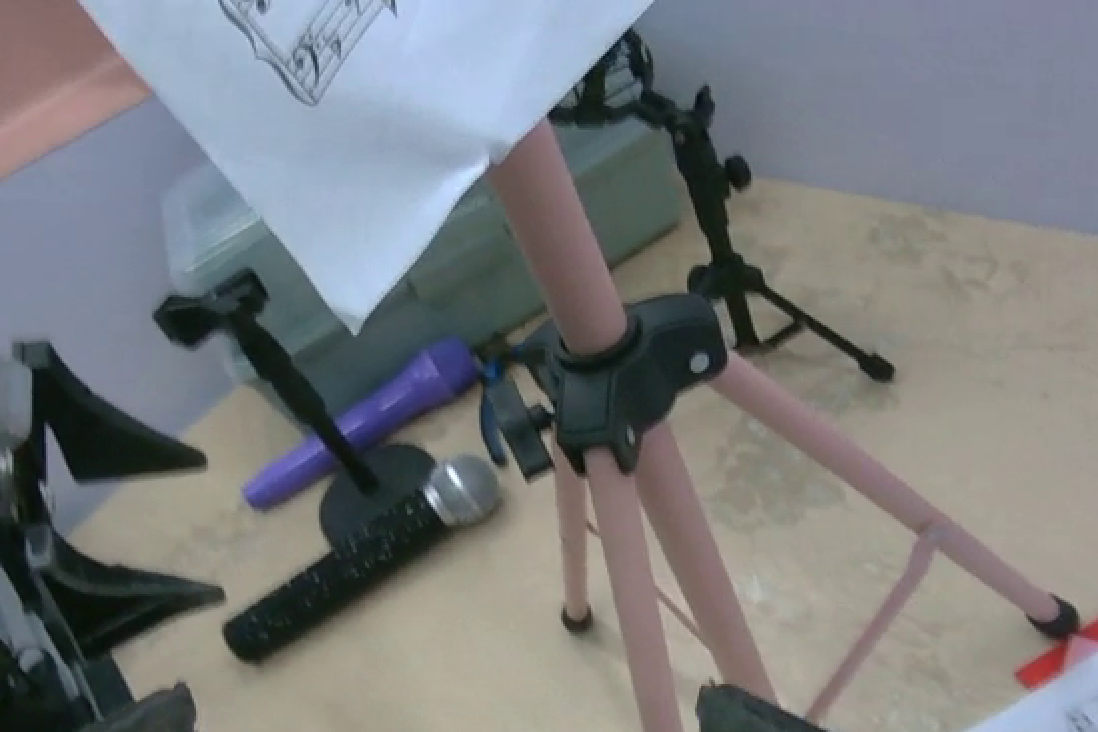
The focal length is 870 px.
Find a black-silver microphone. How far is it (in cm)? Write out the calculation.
Location: (453, 500)
Endpoints: (226, 642), (494, 470)
Size in the image = √((494 − 226)² + (642 − 470)²) = 318 px
Real size ≈ 23.6 cm
Distance = focal length × real size ÷ size in the image = 870 × 23.6 ÷ 318 = 64.6 cm
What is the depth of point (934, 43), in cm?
57.9
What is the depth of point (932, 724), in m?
0.430
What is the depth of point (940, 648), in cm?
45.2
